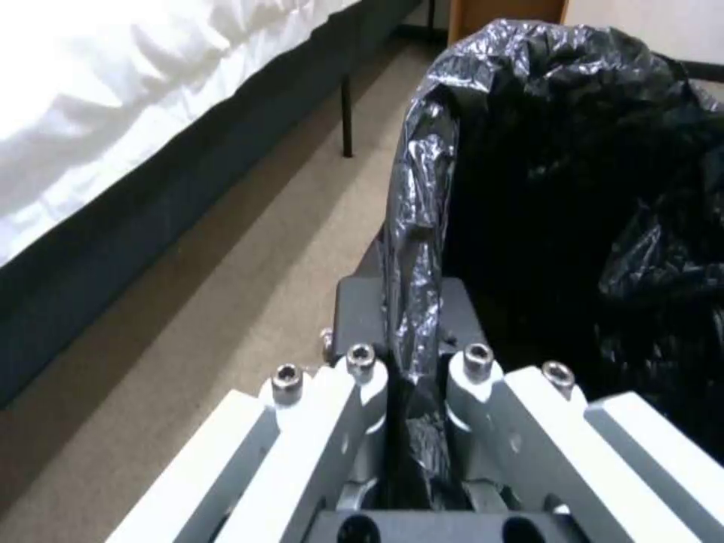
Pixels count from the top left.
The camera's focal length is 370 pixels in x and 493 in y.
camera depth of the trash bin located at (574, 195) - 7.2 in
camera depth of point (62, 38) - 11.1 in
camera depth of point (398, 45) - 67.7 in
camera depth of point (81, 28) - 11.5 in
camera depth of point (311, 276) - 29.1 in
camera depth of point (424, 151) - 4.7 in
